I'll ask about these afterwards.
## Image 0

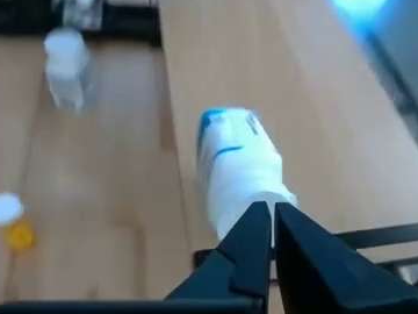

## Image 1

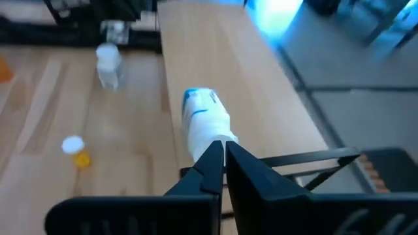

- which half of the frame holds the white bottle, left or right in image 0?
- Left
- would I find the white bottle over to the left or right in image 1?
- Left
